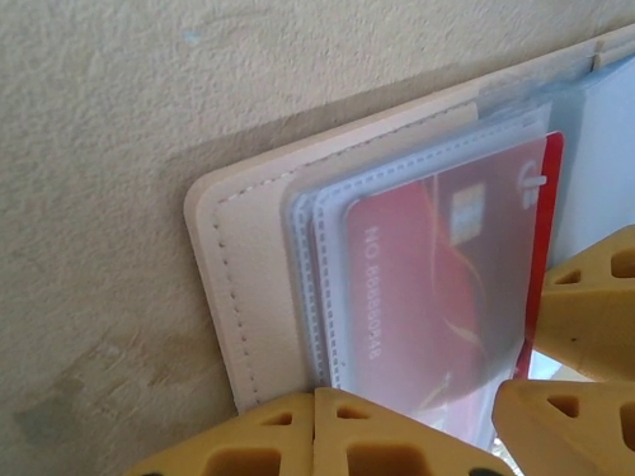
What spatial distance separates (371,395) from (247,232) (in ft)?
0.154

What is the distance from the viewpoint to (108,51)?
0.056 m

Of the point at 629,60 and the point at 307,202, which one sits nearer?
the point at 307,202

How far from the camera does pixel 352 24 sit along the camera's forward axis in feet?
0.246

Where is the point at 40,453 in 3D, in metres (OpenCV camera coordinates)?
(-0.040, 0.031, 0.070)

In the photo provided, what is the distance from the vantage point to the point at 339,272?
8.4cm

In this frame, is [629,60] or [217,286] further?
[629,60]

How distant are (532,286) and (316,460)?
0.241ft

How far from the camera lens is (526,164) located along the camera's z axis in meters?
0.101

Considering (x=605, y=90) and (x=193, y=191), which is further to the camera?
(x=605, y=90)

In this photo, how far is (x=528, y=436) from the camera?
0.099 m

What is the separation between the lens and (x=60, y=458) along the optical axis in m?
0.072

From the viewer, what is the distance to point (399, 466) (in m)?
0.074

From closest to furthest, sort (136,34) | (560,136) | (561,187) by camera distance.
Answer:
(136,34)
(560,136)
(561,187)

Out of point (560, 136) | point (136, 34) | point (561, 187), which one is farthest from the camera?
point (561, 187)

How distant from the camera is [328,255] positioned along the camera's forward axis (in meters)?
0.082

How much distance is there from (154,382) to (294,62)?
2.10 inches

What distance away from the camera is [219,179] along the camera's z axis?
0.224 feet

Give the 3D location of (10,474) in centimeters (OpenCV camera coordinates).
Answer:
(-4.3, 3.3, 6.8)

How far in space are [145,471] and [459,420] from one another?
0.080m

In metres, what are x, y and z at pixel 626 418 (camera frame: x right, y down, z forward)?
(0.057, 0.033, 0.092)
